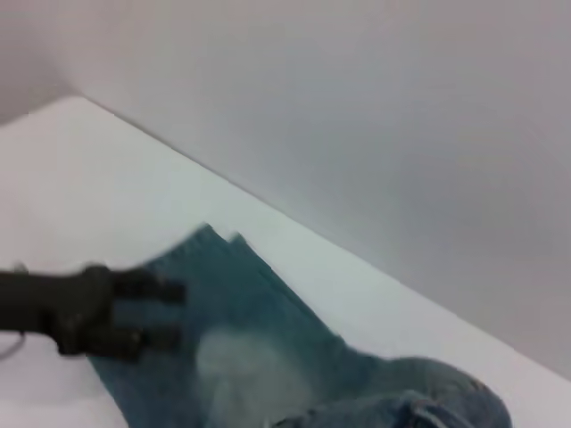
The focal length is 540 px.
Prompt: What is the distance between the camera and the spot at pixel (364, 246)? (Unit: centimeters) Leave out the unit.
Response: 51.6

Prompt: Point to the denim, then give the depth in centimeters. It may not be in the frame, in which case answer "unknown".
Response: (268, 357), 45.0 cm

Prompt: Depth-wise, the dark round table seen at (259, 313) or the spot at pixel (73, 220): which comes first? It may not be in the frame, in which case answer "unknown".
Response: unknown

Prompt: The spot at pixel (396, 234) is less than 72 cm from camera, true? Write 1 for yes and 0 for no.
Response: 1

